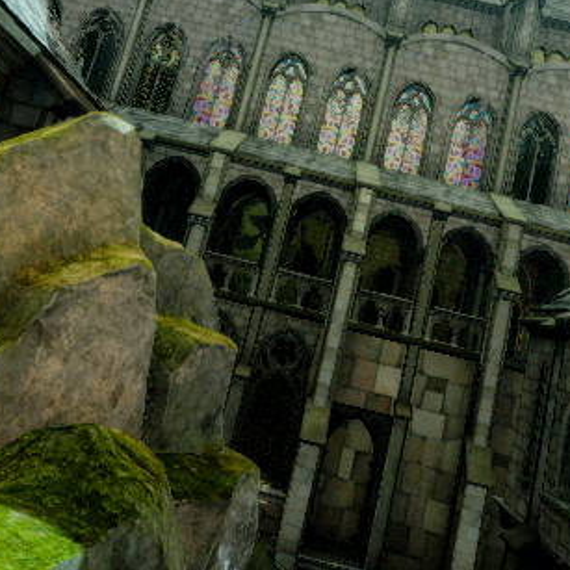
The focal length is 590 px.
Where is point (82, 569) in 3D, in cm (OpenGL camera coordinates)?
(-99, -136, -320)

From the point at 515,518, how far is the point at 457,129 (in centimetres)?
3151

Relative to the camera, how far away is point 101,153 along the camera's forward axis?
6540 millimetres

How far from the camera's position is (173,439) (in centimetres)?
679

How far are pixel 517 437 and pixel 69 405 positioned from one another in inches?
465

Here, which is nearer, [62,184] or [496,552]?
[62,184]

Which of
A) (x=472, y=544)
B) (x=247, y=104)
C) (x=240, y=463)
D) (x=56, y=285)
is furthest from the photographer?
(x=247, y=104)

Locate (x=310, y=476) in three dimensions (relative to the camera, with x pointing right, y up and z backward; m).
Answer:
(0.94, -6.46, -21.95)

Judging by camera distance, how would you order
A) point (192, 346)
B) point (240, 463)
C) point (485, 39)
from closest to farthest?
point (192, 346) < point (240, 463) < point (485, 39)

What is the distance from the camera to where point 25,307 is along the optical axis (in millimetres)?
5123

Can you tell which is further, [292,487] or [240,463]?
[292,487]

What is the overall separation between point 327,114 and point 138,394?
37.7 metres

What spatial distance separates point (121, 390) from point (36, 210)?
191 centimetres

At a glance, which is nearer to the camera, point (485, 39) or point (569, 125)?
point (569, 125)

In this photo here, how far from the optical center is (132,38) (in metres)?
26.3

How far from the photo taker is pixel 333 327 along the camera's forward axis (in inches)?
892

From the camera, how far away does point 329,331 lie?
74.3 feet

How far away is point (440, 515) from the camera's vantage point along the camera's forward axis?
22918mm

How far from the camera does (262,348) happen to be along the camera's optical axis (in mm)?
23255

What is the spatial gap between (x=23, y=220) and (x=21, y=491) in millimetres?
2876

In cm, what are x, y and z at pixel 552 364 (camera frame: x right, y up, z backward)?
(571, -160, -1288)

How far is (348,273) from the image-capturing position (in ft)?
74.5

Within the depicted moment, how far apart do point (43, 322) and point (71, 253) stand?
3.49ft
